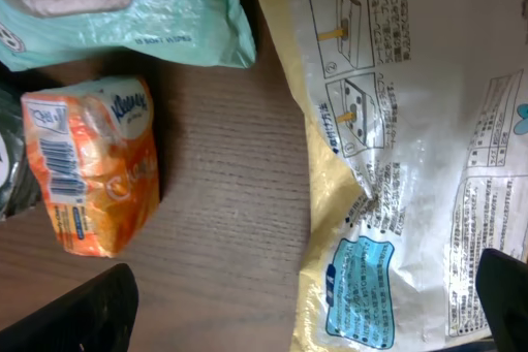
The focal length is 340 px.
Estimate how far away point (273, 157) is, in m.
0.179
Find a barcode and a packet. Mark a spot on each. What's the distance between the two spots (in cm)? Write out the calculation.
Barcode: at (65, 185), depth: about 13.2 cm
Packet: at (88, 119), depth: about 12.2 cm
Gap in the image plane: about 2.9 cm
Depth gap = 13.2 - 12.2 = 1.0 cm
Straight-line distance = sqrt(gap in the image plane^2 + depth gap^2) = sqrt(2.9^2 + 1.0^2) = 3.1 cm
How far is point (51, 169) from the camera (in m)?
0.131
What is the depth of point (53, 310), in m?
0.068
